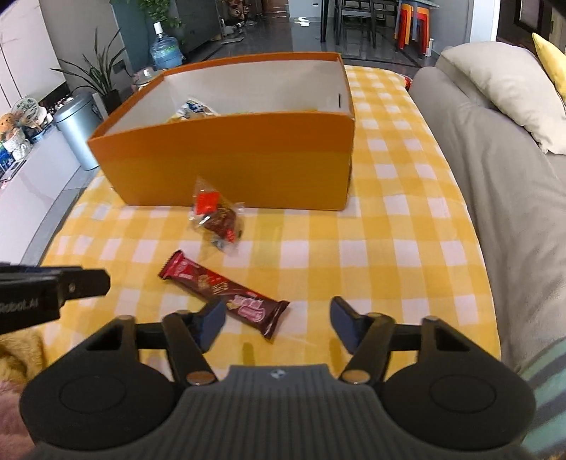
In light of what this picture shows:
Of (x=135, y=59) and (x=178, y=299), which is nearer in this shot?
(x=178, y=299)

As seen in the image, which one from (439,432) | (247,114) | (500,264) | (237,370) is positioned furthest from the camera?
(500,264)

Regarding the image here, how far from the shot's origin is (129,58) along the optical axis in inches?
66.72

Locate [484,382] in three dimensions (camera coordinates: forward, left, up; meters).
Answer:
(0.044, -0.051, -0.036)

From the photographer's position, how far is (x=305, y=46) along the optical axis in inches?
84.70

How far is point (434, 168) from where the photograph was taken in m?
0.31

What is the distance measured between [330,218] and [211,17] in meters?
3.67

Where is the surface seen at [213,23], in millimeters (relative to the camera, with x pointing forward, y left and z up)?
(2536, 869, 2820)

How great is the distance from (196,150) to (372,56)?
2.47 metres

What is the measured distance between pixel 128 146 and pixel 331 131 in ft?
0.68

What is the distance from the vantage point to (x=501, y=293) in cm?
32.0

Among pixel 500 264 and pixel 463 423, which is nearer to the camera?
pixel 463 423

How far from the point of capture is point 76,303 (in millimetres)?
240

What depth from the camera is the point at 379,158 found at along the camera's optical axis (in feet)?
1.09

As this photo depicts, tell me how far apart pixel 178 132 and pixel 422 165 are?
0.30 metres

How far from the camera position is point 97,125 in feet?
3.50

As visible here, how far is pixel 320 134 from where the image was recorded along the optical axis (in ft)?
0.69

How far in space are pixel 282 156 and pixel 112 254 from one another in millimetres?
232

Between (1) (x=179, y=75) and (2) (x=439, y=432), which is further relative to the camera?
(1) (x=179, y=75)

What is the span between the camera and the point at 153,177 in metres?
0.27

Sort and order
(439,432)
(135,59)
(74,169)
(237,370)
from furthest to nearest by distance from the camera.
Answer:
(135,59)
(74,169)
(237,370)
(439,432)

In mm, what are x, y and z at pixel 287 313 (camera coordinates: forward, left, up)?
(222, -7, -64)

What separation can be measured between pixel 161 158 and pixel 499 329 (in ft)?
1.77
